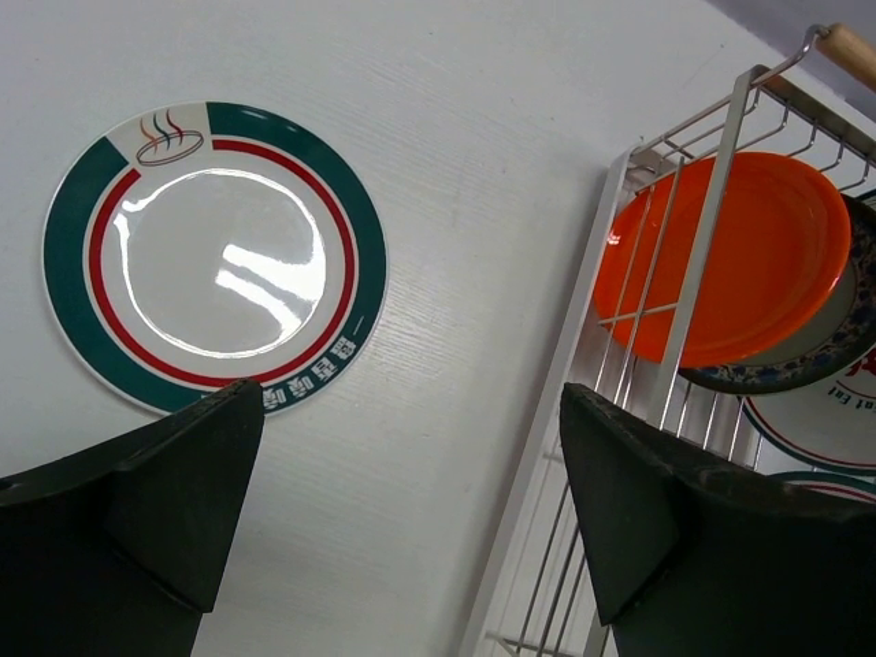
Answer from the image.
Operator: If the gripper is at the image centre, which way, right or left, must it move in the image to reach the wooden handle?
(a) left (b) right
Robot: (b)
Operator: A person stands in front of the camera, facing it. Which of their hands, left or right, is nearer to the grey patterned plate @ 838,336?
(a) left (b) right
Robot: (a)
Operator: Would telling the robot to swing its gripper rightward in the camera frame send it toward it or away from it, with respect to the wooden handle?
(a) away from it (b) toward it
Robot: (b)
